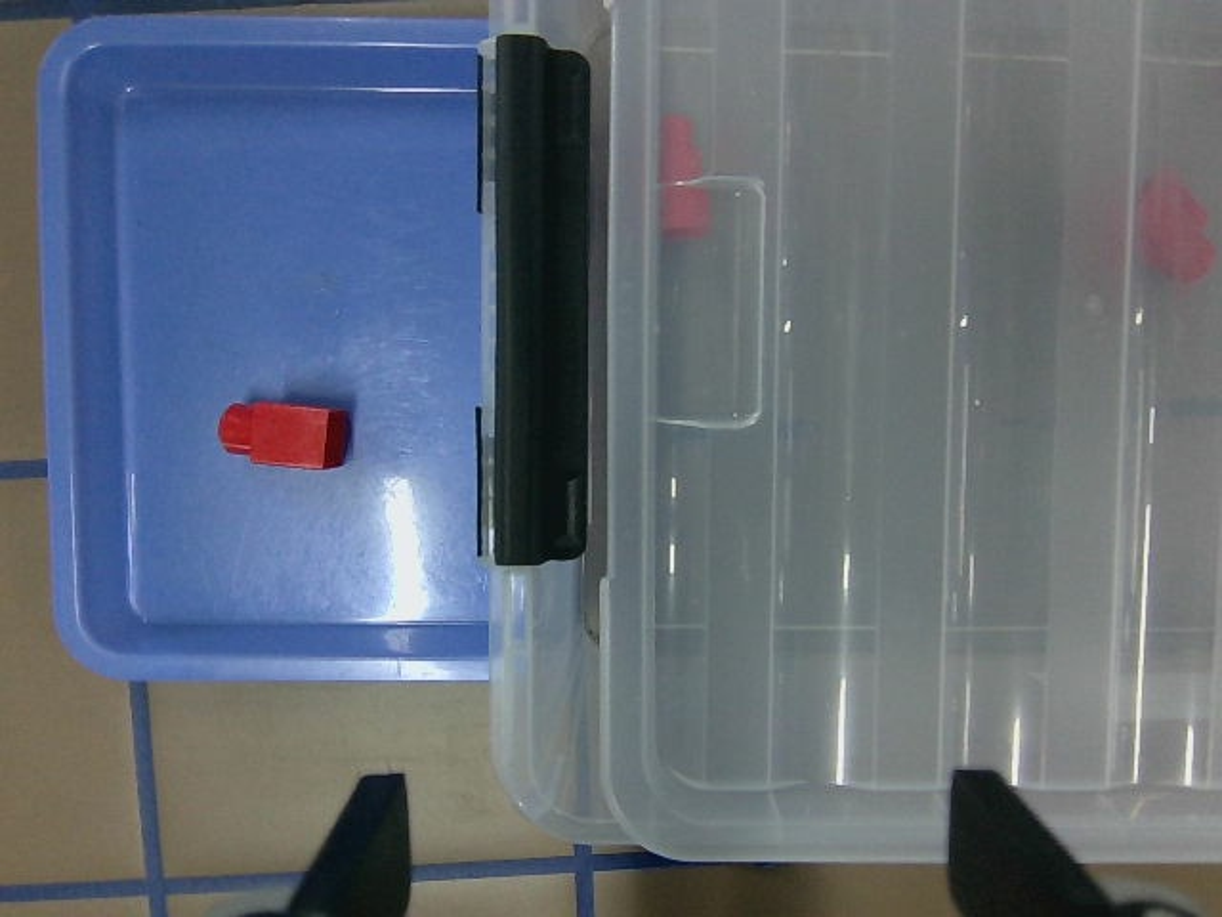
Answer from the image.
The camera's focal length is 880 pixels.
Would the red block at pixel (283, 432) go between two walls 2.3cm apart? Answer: No.
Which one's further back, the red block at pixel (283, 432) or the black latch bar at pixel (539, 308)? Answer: The red block.
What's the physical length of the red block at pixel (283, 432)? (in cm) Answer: 6.4cm.
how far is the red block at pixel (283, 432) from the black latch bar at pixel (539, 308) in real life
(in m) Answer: 0.209m.
